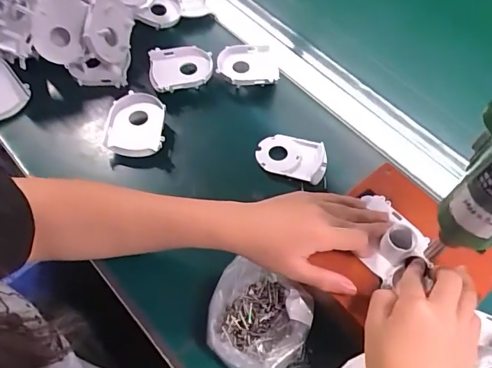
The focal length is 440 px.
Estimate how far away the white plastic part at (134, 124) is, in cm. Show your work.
Opposite edges: (131, 90), (131, 157)
Actual size ≈ 8.1 cm
Apparent size = 157 - 90 = 67 px
Distance = focal length · actual size / apparent size = 440 · 8.1 / 67 = 53.2 cm
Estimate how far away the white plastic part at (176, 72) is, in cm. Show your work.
Opposite edges: (149, 69), (213, 69)
Actual size ≈ 8.5 cm
Apparent size = 213 - 149 = 64 px
Distance = focal length · actual size / apparent size = 440 · 8.5 / 64 = 58.4 cm
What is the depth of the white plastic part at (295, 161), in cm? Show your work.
Opposite edges: (257, 147), (326, 166)
Actual size ≈ 8.8 cm
Apparent size = √((326 - 257)² + (166 - 147)²) = 72 px
Distance = focal length · actual size / apparent size = 440 · 8.8 / 72 = 53.8 cm
